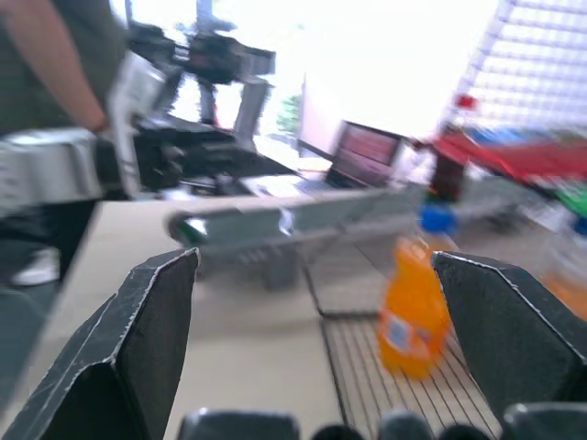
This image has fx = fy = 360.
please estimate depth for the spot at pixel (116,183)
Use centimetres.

Somewhere near 26.0 cm.

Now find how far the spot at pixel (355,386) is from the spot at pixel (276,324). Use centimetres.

Around 10.4 cm.

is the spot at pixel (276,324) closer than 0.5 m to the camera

yep

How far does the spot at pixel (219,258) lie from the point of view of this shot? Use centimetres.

Looks like 38.1 cm.

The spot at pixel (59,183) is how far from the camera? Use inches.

It's about 11.7 in away.

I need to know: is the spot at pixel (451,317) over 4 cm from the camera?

yep

